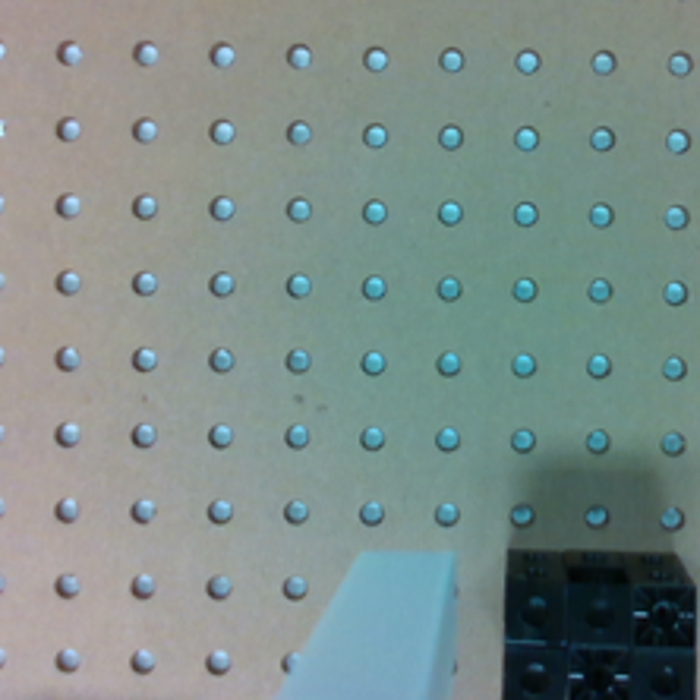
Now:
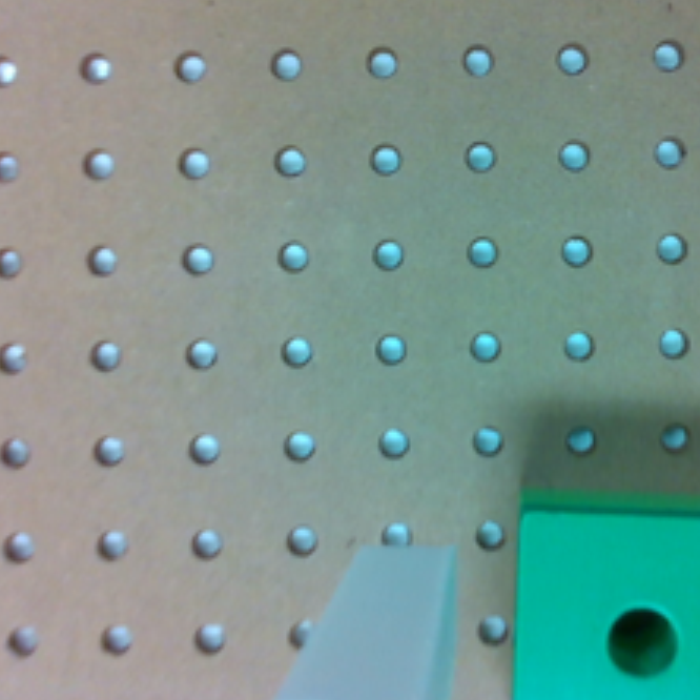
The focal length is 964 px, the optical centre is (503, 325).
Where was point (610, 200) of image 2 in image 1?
[95, 545]
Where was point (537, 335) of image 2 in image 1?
[34, 650]
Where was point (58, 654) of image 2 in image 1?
out of view
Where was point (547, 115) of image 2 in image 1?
[47, 476]
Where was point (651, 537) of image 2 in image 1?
out of view
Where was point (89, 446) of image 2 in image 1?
out of view
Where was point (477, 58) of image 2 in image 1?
out of view
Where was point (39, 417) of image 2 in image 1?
out of view
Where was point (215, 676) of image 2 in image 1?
out of view
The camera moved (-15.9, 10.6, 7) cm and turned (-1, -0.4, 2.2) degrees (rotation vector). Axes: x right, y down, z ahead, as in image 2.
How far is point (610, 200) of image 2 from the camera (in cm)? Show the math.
Same point in image 1: (95, 545)
Lens distortion: small
With the camera's turn undone = (95, 545) rotated by (1, 0.4, -2.2) degrees = (113, 542)
Parallax in x = 113 - 610 = -497 px
Pixels from centre = 113 - 503 = -390 px
Depth = (focal length * move right - pixels from centre * move ahead) / parallax = (964 * (-15.9) - (-390) * 7) / (-497) = (-15327.6 - (-2730)) / (-497) = -12597.6 / (-497) = 25.3 cm
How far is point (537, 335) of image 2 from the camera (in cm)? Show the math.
Same point in image 1: (34, 650)
Lens distortion: small
With the camera's turn undone = (34, 650) rotated by (1, 0.4, -2.2) degrees = (57, 648)
Parallax in x = 57 - 537 = -480 px
Pixels from centre = 57 - 503 = -446 px
Depth = (focal length * move right - pixels from centre * move ahead) / parallax = (964 * (-15.9) - (-446) * 7) / (-480) = (-15327.6 - (-3122)) / (-480) = -12205.6 / (-480) = 25.4 cm
